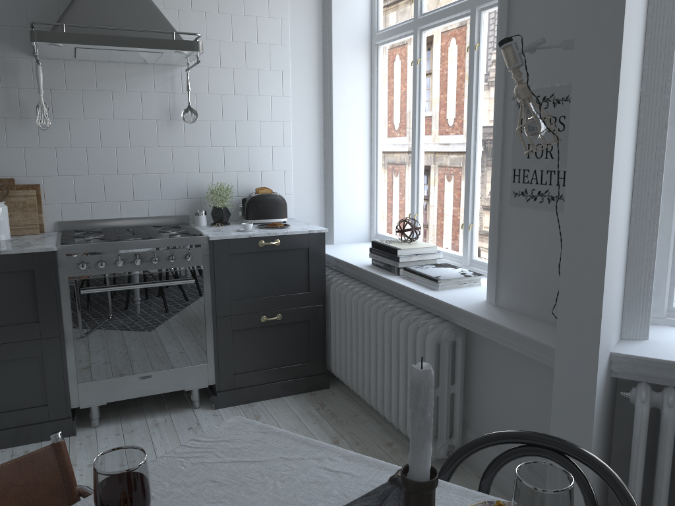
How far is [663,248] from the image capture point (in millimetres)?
2221

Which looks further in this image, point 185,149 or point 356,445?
point 185,149

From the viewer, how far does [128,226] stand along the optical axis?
3668mm

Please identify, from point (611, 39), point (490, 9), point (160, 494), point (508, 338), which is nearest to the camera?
point (160, 494)

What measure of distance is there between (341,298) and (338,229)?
2.73ft

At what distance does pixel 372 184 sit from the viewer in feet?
13.9

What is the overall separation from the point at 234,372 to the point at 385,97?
6.87 feet

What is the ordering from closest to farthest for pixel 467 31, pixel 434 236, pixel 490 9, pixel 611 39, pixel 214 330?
pixel 611 39 < pixel 490 9 < pixel 467 31 < pixel 214 330 < pixel 434 236

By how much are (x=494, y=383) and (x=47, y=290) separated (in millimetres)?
2256

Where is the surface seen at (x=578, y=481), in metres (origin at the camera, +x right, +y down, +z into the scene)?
(0.49, 0.47, 1.19)

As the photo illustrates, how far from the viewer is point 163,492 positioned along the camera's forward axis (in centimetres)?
117

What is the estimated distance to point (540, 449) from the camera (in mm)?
1254

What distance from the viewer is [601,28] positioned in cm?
168

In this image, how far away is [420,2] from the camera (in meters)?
3.51

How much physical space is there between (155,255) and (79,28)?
123 centimetres

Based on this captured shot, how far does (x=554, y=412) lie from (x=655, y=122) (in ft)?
3.37

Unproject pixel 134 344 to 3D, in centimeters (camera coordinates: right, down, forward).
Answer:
(-112, 50, 322)

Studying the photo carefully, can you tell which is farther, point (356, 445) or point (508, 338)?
point (356, 445)

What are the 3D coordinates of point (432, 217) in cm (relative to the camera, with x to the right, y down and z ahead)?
(59, -22, 361)

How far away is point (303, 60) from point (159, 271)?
1.77 m

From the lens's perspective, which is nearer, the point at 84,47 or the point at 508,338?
the point at 508,338

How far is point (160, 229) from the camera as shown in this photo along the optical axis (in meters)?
3.74

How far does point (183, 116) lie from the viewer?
3642 mm
